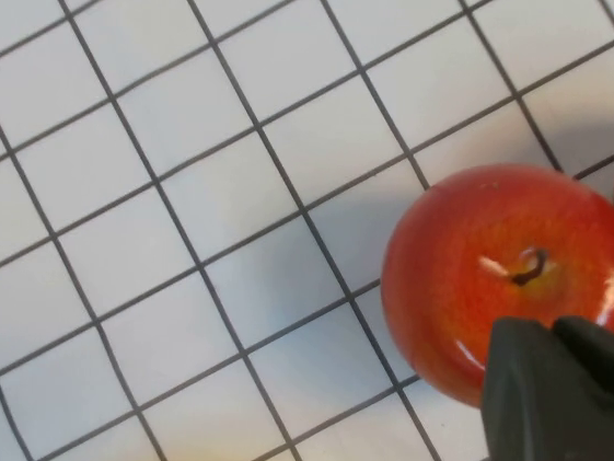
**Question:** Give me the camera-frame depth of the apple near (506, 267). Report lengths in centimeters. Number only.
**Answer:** 20.5

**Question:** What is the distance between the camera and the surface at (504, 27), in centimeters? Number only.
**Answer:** 27.3

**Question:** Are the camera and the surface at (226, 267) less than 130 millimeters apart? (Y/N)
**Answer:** N

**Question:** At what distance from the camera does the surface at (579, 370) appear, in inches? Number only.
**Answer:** 3.7

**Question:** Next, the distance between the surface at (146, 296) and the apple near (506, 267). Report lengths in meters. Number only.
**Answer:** 0.147

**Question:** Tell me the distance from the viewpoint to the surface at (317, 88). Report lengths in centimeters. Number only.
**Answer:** 27.6

